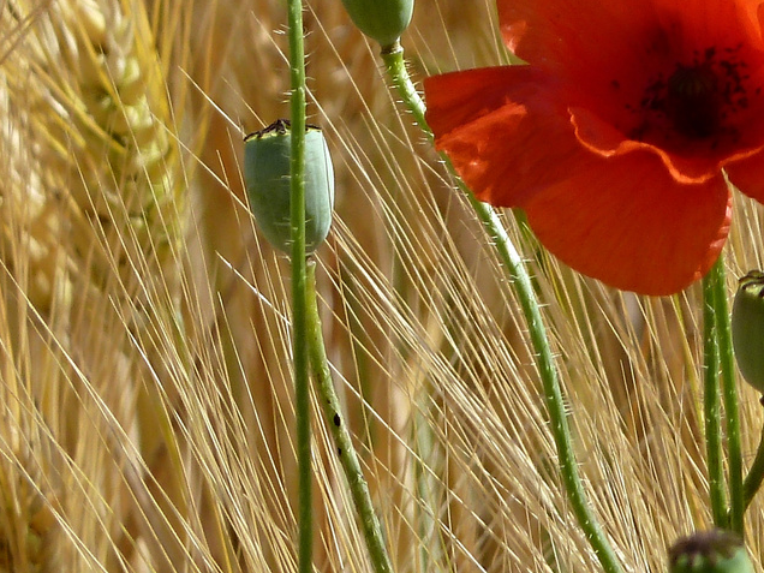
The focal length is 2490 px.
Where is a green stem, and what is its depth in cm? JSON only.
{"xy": [729, 400], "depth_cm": 37.0}
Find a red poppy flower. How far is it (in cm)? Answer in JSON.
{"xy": [637, 84], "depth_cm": 40.1}
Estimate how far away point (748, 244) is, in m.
0.433
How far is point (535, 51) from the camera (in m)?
0.388
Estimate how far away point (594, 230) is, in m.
0.357
